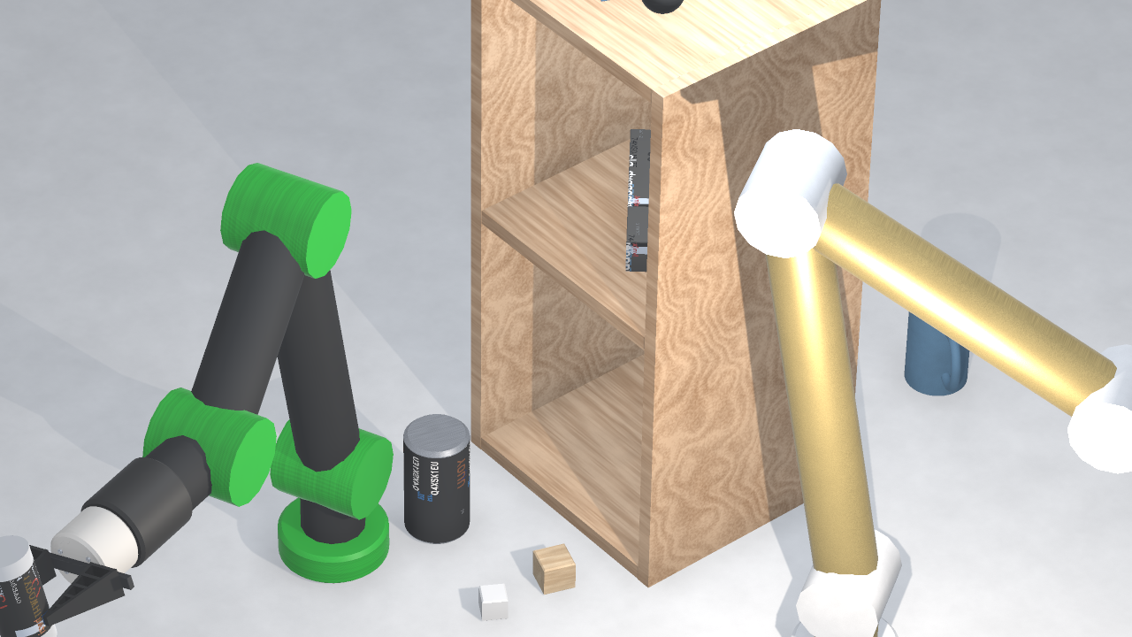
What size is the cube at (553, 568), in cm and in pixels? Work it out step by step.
Physical span ≈ 4.4 cm
Edge pixels: (532, 574), (575, 564)
Span in the image = √((575 - 532)² + (574 - 564)²) = 44 px
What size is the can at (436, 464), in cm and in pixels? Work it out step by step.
Physical span ≈ 13.3 cm
Edge pixels: (436, 414), (436, 543)
Span in the image = 543 - 414 = 129 px
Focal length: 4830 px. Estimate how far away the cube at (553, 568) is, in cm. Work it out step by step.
Distance = focal length · physical span / span in the image = 4830 · 4.4 / 44 = 483.0 cm
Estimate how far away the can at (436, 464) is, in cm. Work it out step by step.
Distance = focal length · physical span / span in the image = 4830 · 13.3 / 129 = 498.0 cm
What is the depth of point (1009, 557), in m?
4.841
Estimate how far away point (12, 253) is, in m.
5.202
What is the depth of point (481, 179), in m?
4.740
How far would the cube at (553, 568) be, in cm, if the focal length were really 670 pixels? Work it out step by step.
Distance = focal length · physical span / span in the image = 670 · 4.4 / 44 = 67.0 cm
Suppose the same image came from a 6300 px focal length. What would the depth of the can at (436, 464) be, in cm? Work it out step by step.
Distance = focal length · physical span / span in the image = 6300 · 13.3 / 129 = 649.5 cm
